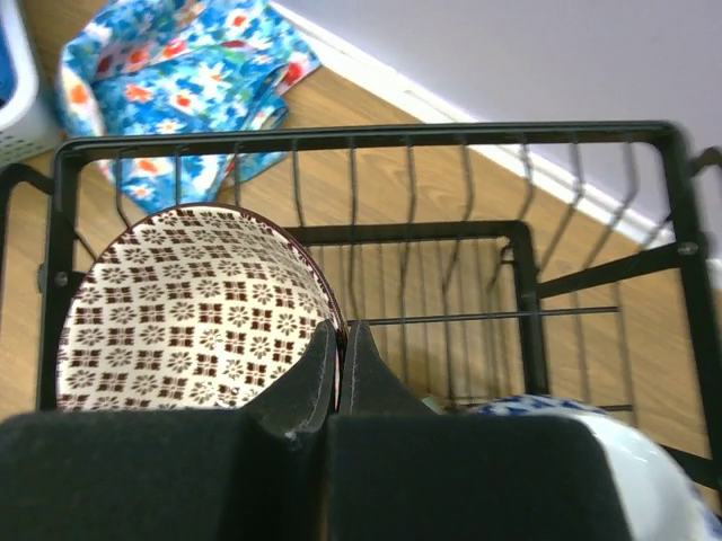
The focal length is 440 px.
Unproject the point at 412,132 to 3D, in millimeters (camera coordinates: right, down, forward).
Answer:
(20, -58, 182)

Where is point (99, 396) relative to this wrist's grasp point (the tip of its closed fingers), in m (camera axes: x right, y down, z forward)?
(-0.096, 0.028, 0.020)

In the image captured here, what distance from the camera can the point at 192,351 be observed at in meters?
0.193

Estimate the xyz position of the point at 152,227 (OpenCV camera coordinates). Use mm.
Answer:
(-77, -17, 160)

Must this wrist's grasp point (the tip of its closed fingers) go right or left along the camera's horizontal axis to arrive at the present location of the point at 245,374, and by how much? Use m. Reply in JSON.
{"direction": "left", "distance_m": 0.047}

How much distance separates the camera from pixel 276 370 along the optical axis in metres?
0.199

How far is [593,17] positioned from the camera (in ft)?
0.964

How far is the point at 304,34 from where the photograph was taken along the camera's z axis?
0.460m

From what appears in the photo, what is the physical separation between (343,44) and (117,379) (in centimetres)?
41.0

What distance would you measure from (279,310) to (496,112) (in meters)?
0.332

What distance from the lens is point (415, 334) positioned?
0.415 meters

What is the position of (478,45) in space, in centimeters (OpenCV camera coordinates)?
(9.7, -19.2, 37.0)

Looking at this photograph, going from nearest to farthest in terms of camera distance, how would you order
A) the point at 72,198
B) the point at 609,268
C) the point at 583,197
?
the point at 72,198
the point at 609,268
the point at 583,197

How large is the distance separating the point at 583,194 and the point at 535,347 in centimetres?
18.0

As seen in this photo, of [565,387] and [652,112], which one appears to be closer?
[652,112]

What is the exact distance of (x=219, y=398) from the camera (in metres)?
0.194

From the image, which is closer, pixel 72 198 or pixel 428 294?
pixel 72 198

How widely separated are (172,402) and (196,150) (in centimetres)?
10.7

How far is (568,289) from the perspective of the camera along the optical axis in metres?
0.298

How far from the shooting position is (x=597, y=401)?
0.410 m

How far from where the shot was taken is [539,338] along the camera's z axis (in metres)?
0.357

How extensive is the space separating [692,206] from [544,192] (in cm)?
26.5

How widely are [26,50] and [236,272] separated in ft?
1.022

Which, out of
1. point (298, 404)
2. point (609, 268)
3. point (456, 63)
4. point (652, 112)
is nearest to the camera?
point (298, 404)

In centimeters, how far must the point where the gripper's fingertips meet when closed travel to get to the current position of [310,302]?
4.3

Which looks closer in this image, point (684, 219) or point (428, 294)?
point (684, 219)

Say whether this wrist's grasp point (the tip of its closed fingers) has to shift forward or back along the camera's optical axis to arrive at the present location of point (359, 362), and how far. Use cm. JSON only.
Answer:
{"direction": "back", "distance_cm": 4.3}
